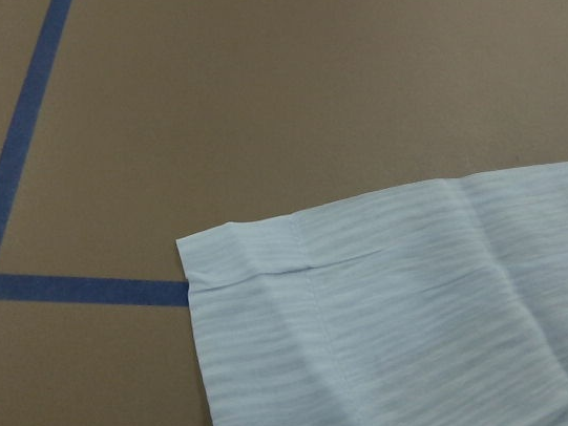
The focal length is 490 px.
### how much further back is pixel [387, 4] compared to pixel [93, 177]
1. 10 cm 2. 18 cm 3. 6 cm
1

